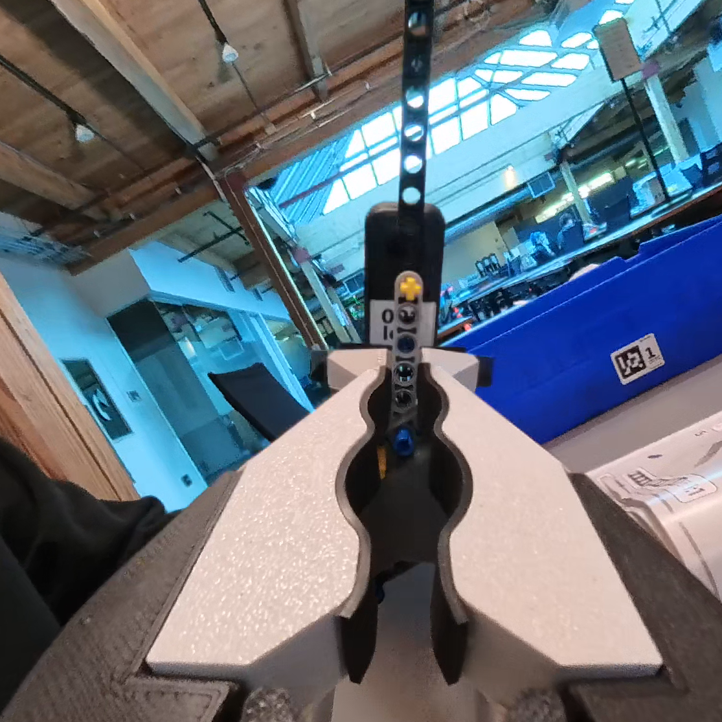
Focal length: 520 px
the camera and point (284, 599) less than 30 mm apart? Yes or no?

no

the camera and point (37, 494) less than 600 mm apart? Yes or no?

yes

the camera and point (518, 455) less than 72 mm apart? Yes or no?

no

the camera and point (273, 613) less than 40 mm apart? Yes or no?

no

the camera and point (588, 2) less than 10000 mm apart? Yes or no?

yes

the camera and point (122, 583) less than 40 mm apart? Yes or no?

no

